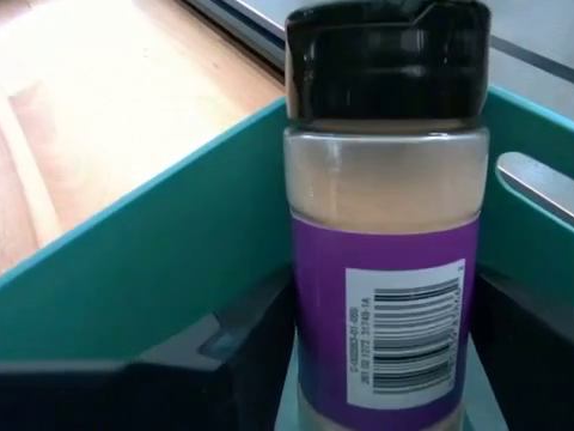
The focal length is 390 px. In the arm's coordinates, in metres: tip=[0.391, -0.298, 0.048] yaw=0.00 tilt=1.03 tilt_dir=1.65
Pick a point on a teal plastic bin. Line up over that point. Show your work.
Teal plastic bin: at (139, 259)
Where the gripper would land: (377, 281)
Offset right in the picture: about -0.066 m
Offset up in the picture: about 0.004 m
Picture right, in the arm's axes = (cos(yaw), sin(yaw)) = (cos(0.00), sin(0.00)) = (1.000, 0.000)
Picture up, in the arm's axes = (-sin(yaw), cos(yaw)) = (0.000, 1.000)
Move = offset right * picture right + offset up * picture up = -0.066 * (1.000, 0.000) + 0.004 * (0.000, 1.000) = (-0.066, 0.004) m
New position = tip + move = (0.391, -0.298) + (-0.066, 0.004) = (0.325, -0.294) m
Distance to move = sqrt((-0.066)^2 + 0.004^2) = 0.066 m
Already lined up (within 0.02 m)? 0.066 >= 0.02, so no
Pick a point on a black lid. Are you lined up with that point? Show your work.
Black lid: at (388, 66)
Where the gripper would land: (377, 281)
Offset right in the picture: about 0.006 m
Offset up in the picture: about 0.011 m
Picture right, in the arm's axes = (cos(yaw), sin(yaw)) = (cos(0.00), sin(0.00)) = (1.000, 0.000)
Picture up, in the arm's axes = (-sin(yaw), cos(yaw)) = (0.000, 1.000)
Move = offset right * picture right + offset up * picture up = 0.006 * (1.000, 0.000) + 0.011 * (0.000, 1.000) = (0.006, 0.011) m
New position = tip + move = (0.391, -0.298) + (0.006, 0.011) = (0.397, -0.287) m
Distance to move = sqrt(0.006^2 + 0.011^2) = 0.013 m
Lined up (within 0.02 m)? 0.013 < 0.02, so yes
